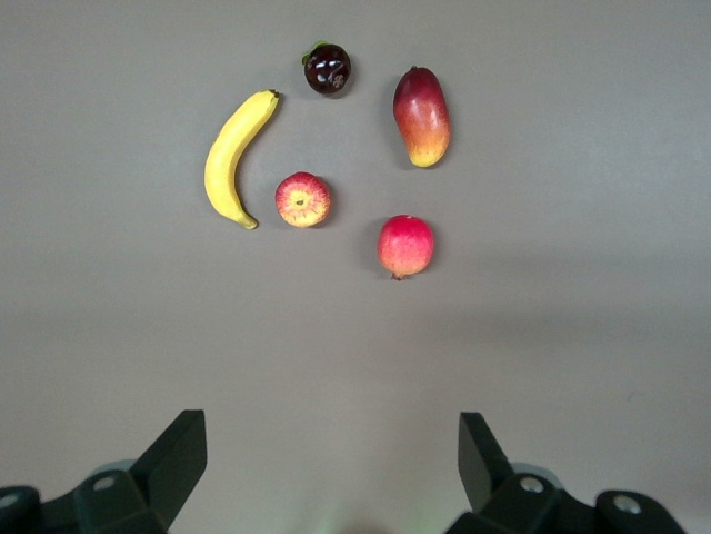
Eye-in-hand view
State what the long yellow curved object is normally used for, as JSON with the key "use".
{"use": "eating"}
What is the depth value of the banana at (237, 156) (inches)?
23.2 in
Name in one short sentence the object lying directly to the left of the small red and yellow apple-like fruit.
The banana is to the left of it.
Which is at less depth: the spot at (302, 200) or the spot at (77, 477)?
the spot at (302, 200)
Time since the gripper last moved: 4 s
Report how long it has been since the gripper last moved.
4 s
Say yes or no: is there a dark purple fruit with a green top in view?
Yes, there is.
